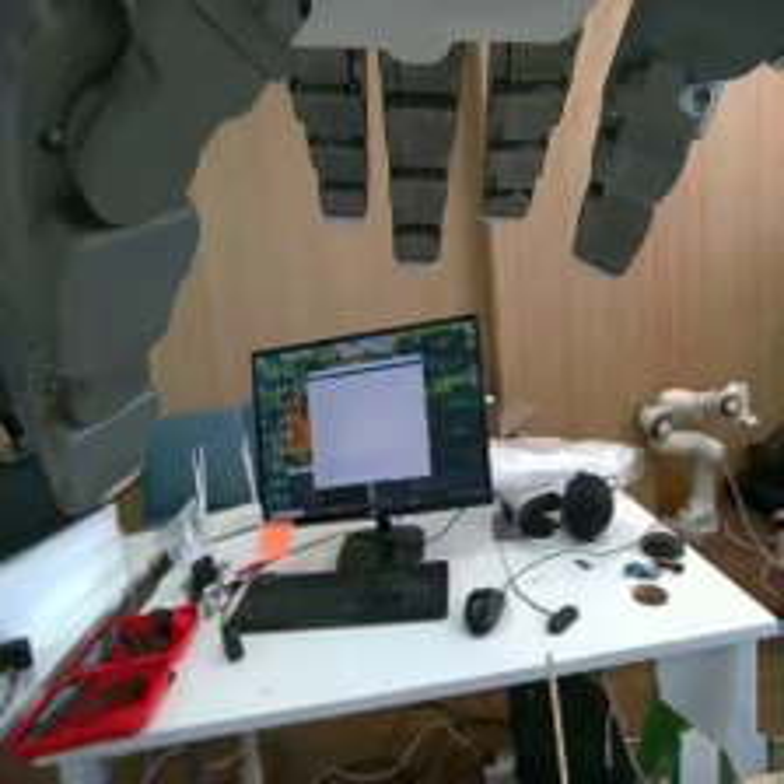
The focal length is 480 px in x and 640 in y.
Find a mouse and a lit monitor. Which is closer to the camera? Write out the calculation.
Mouse: at (481, 610), depth ≈ 84.2 cm
Lit monitor: at (372, 421), depth ≈ 110.1 cm
Depths: 84.2 < 110.1
Answer: mouse
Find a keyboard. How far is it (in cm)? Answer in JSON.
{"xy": [344, 600], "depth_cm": 95.8}
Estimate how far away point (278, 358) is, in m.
1.134
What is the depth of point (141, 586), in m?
1.251
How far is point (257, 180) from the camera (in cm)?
269.8
